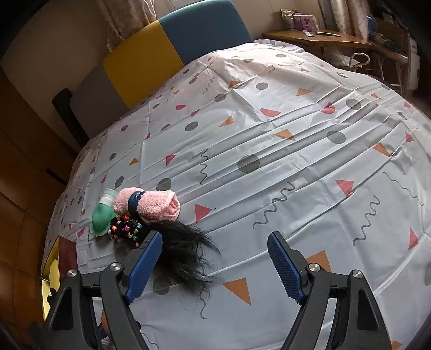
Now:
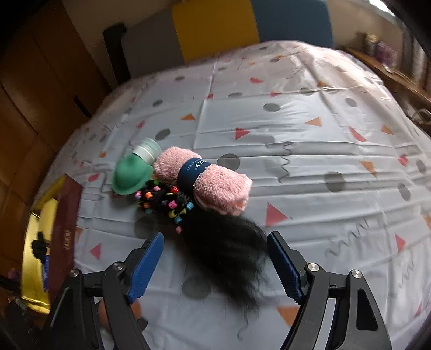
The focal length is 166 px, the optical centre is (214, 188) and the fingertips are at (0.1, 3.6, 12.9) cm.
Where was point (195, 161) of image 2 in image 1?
[136, 193]
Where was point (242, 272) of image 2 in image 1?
[187, 263]
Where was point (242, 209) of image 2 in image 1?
[175, 216]
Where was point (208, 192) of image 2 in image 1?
[145, 211]
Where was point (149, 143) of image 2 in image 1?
[108, 192]
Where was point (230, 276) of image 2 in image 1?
[180, 269]
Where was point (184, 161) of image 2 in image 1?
[129, 196]
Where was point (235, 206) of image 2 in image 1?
[164, 215]
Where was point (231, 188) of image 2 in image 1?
[158, 203]
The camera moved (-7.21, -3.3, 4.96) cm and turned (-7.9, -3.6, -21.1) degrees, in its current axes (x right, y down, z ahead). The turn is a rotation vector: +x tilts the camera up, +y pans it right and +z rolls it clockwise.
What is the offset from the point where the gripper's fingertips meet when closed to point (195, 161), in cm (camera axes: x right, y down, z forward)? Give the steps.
In image 1: (136, 193)
Lens distortion: too large to triangulate
Estimated depth ≈ 18.3 cm
Right of the camera = (x − centre x) × depth / focal length = (195 − 214) × 18.3 / 166 = -2.1 cm
Down from the camera = (y − centre y) × depth / focal length = (161 − 188) × 18.3 / 166 = -3.0 cm
From the fingertips = (right, down, depth) − fingertips = (-2.1, -3.0, 18.3) − (0.1, 3.6, 12.9) = (-2.2, -6.6, 5.4) cm
Between the fingers? no
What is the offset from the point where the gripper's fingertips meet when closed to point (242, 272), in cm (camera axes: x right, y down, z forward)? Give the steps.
In image 1: (187, 263)
Lens distortion: too large to triangulate
Estimated depth ≈ 13.3 cm
Right of the camera ≈ 2.5 cm
Down from the camera ≈ 7.6 cm
From the fingertips = (right, down, depth) − fingertips = (2.5, 7.6, 13.3) − (0.1, 3.6, 12.9) = (2.4, 4.0, 0.4) cm
Between the fingers? no
